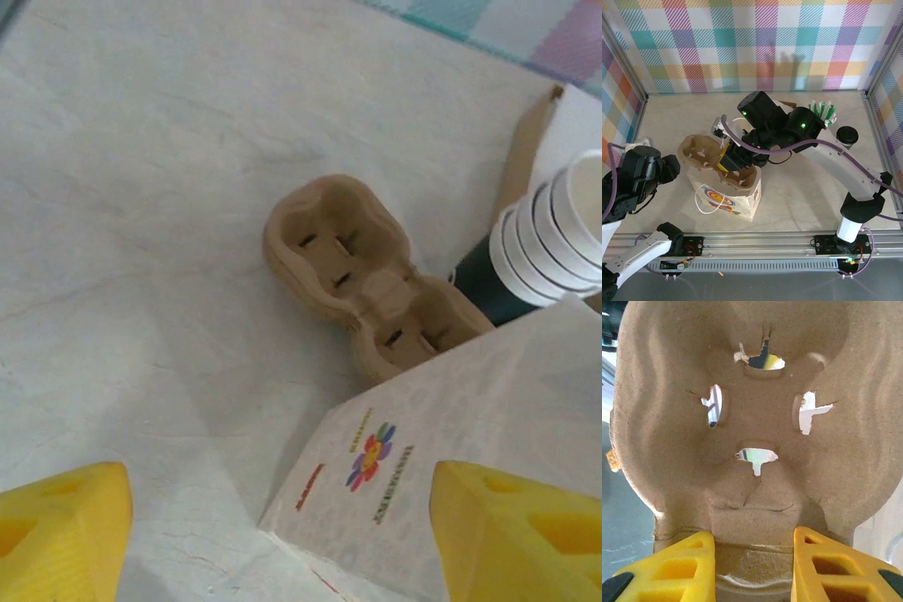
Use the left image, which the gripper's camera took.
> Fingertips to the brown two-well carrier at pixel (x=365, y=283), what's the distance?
Around 307 mm.
